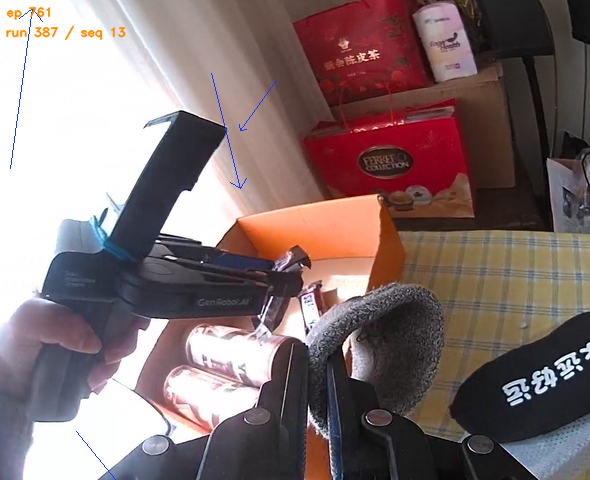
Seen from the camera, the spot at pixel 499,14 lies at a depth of 0.439 m.
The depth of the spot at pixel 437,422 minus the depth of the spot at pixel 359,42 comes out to -0.307 m.
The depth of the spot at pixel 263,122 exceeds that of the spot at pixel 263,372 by 0.230 m.
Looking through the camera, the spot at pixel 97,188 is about 0.411 m away.
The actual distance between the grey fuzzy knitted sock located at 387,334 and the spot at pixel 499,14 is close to 0.684 m.
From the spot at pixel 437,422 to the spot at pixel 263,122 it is 0.498 m.
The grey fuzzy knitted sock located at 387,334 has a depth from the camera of 0.134 m.
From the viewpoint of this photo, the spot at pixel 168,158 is 0.146 m away.
